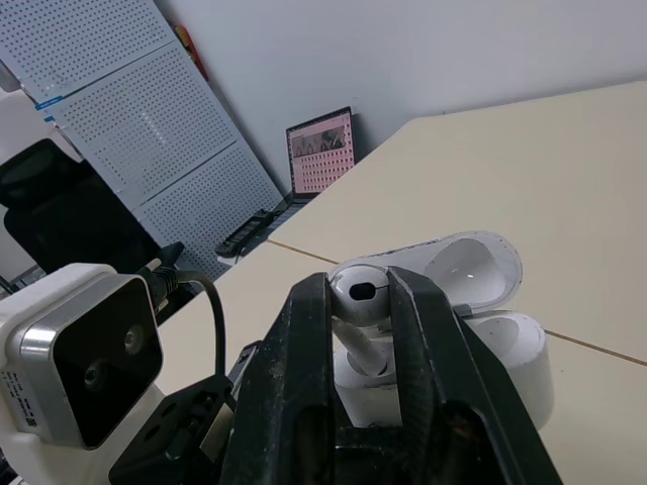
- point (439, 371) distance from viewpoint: 0.06 metres
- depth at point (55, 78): 1.14 metres
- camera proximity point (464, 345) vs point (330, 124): point (464, 345)
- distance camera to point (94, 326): 0.11 metres
